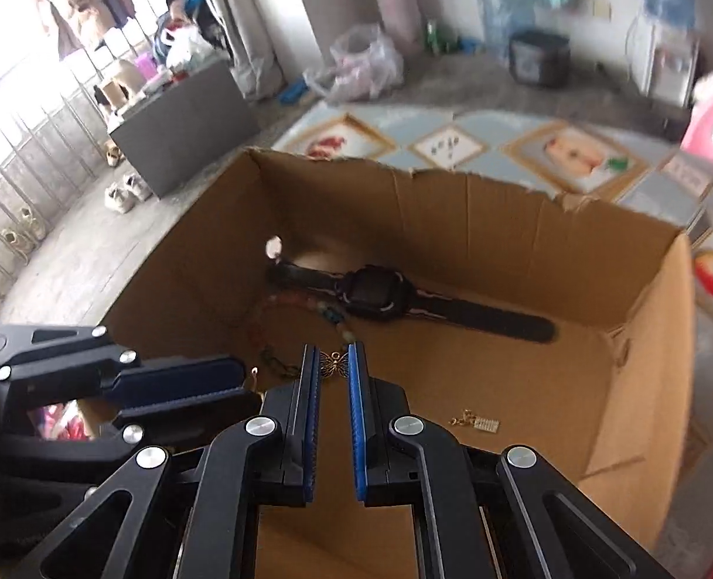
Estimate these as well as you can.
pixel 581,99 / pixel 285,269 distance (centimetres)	142.9
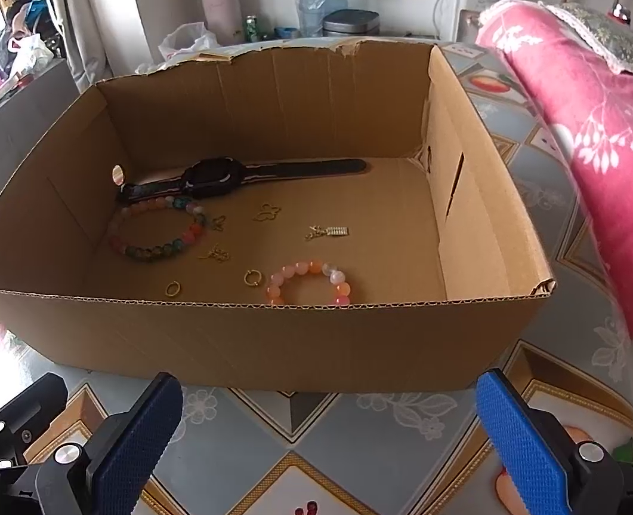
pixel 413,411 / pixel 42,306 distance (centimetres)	19.7
